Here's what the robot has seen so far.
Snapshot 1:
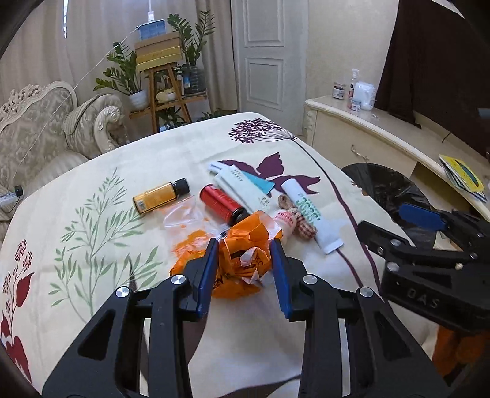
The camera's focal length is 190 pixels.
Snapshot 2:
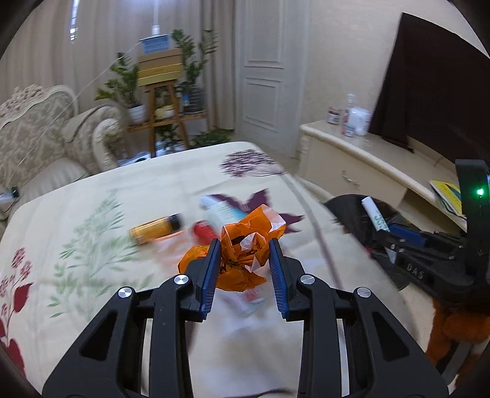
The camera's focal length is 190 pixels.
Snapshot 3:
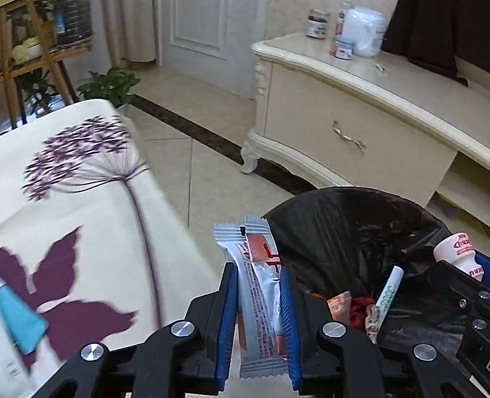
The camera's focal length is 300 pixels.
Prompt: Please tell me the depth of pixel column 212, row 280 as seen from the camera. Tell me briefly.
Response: It's 6.6 inches away.

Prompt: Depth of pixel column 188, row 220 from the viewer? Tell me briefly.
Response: It's about 39.8 inches away.

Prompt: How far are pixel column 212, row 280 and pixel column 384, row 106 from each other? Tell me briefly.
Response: Around 26.1 inches.

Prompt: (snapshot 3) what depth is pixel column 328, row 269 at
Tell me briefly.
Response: Its depth is about 12.6 inches.

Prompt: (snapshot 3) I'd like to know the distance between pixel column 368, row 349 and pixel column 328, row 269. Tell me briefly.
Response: Approximately 10.4 inches.

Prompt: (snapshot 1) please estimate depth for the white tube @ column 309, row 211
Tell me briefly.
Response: Somewhere near 7.5 inches.

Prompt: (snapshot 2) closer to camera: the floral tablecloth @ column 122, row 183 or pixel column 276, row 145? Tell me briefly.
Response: The floral tablecloth @ column 122, row 183, by the look of it.

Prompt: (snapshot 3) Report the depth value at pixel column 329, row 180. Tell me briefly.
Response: It's about 36.3 inches away.

